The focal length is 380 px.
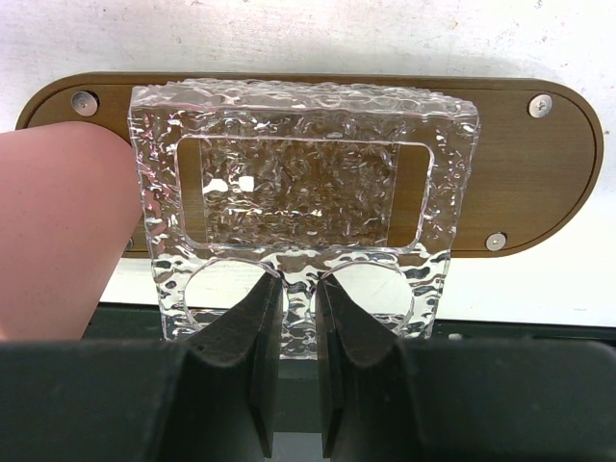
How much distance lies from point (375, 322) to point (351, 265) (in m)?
0.041

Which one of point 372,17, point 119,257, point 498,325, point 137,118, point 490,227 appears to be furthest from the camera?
point 498,325

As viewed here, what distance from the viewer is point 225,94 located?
11.1 cm

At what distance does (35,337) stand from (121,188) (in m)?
0.086

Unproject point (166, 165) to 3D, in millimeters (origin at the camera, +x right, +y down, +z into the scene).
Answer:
(-41, -19, 112)

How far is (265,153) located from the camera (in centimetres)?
11.3

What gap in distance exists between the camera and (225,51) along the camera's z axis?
19.6 centimetres

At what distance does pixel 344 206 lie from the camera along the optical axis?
122 mm

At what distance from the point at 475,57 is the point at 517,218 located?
0.092m

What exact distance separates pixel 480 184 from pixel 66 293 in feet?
0.643

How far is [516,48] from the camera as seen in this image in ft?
0.653

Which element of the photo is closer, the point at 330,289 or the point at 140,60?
the point at 330,289

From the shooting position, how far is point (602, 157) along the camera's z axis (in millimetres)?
199

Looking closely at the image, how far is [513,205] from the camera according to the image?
8.34 inches

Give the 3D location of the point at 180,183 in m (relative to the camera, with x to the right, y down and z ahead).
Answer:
(-0.038, -0.014, 0.116)

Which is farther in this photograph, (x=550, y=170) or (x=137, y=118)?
(x=550, y=170)

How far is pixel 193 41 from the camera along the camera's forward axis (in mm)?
193
